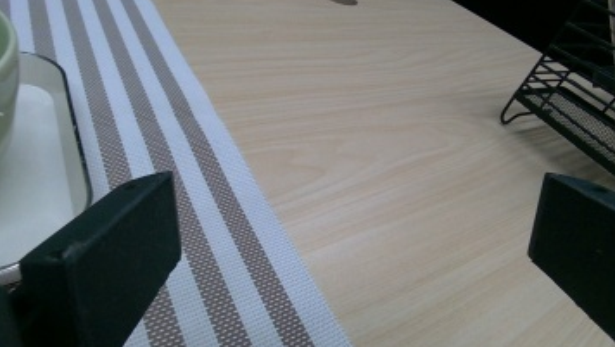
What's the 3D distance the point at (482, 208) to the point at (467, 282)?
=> 0.065 m
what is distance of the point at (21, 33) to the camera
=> 0.268 m
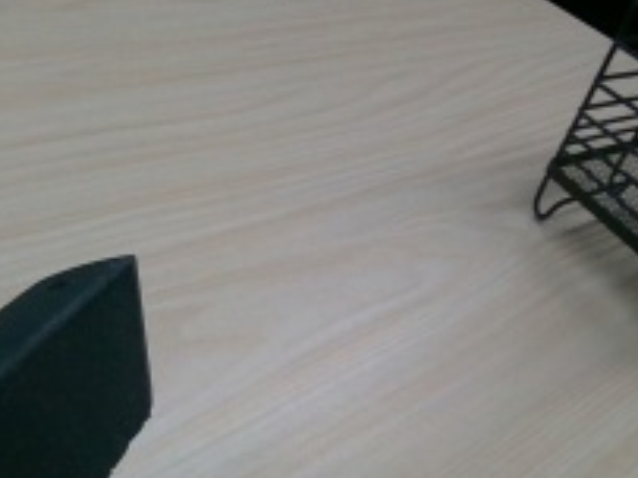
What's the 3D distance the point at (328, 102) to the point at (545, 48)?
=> 0.207 m
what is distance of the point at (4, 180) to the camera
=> 0.281 m
